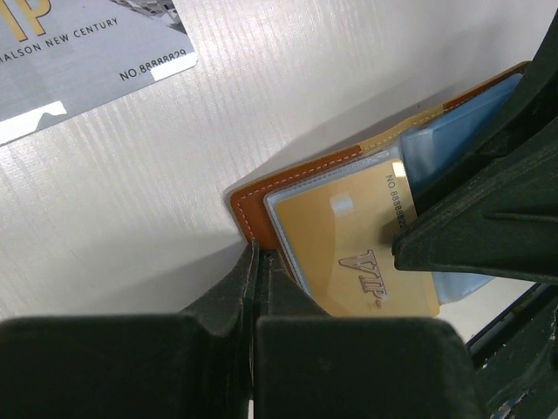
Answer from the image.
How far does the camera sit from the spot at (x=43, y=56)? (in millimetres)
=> roughly 106 mm
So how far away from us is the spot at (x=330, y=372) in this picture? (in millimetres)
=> roughly 30 mm
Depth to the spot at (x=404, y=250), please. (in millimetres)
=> roughly 130 mm
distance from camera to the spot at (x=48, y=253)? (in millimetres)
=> roughly 116 mm
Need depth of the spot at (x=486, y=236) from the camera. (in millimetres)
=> roughly 124 mm
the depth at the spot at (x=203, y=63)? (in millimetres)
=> roughly 127 mm
